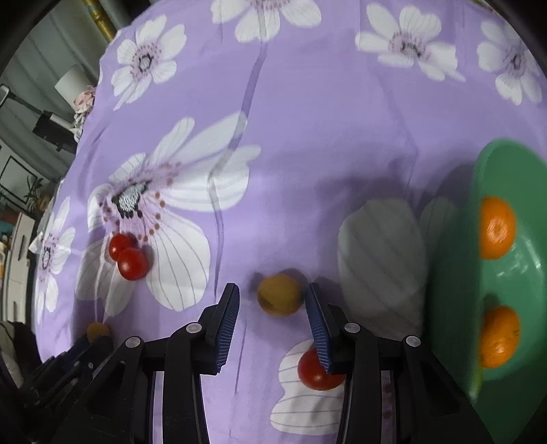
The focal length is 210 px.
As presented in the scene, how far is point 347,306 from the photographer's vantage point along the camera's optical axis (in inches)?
4.29

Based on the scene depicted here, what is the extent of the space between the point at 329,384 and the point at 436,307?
0.218 ft

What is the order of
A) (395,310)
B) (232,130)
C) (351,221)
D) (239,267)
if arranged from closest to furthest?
(395,310) → (351,221) → (239,267) → (232,130)

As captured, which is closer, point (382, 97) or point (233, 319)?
point (233, 319)

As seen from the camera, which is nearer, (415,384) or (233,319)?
(415,384)

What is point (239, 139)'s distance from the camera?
7.01 inches

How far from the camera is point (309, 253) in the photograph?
5.04 inches

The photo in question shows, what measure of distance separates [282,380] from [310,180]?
12.8 cm

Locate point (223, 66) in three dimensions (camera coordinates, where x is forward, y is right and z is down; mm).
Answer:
(266, -84, -284)

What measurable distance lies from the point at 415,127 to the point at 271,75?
0.635 feet

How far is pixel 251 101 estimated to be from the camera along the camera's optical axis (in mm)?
207

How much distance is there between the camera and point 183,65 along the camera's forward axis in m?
0.302

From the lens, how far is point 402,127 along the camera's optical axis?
142 millimetres

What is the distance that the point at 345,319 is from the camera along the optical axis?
85mm

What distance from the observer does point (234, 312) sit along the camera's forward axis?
0.346ft

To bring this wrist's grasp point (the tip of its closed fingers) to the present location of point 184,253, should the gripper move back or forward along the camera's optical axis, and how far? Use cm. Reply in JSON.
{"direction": "forward", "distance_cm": 2.8}

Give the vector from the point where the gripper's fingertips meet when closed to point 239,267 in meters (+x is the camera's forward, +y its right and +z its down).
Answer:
(0.013, -0.024, -0.013)

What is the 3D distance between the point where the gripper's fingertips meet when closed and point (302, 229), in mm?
43

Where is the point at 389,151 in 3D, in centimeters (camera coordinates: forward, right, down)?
(12.0, 8.0, -5.7)

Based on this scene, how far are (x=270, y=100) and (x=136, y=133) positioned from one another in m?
0.217

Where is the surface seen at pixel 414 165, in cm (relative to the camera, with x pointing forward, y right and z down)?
(12.5, 10.5, -5.1)

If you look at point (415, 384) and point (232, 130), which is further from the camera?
point (232, 130)

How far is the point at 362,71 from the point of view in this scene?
0.634ft

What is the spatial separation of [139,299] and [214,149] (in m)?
0.153

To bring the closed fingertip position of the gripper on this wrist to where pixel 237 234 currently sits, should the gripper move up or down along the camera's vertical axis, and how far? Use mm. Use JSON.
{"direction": "up", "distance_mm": 36}

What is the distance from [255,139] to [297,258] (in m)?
0.112

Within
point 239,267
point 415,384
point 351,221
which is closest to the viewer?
point 415,384
